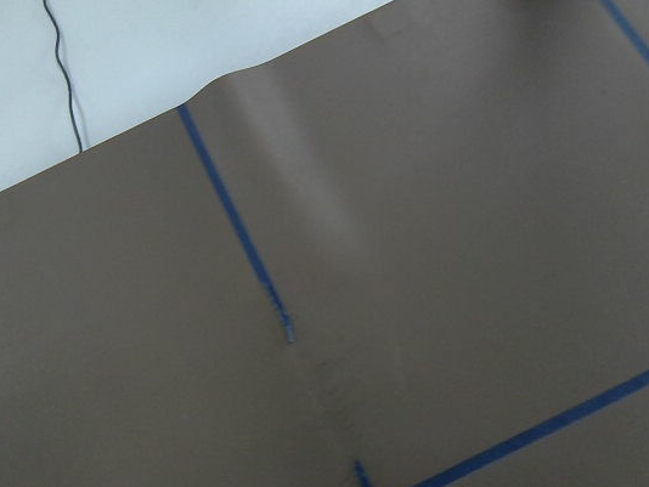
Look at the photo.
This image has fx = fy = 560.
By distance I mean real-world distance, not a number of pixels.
direct distance pixel 105,453–pixel 467,485: 0.296 meters
direct distance pixel 168,18–pixel 305,91: 0.222 meters
direct distance pixel 632,39–pixel 620,51: 0.017 meters
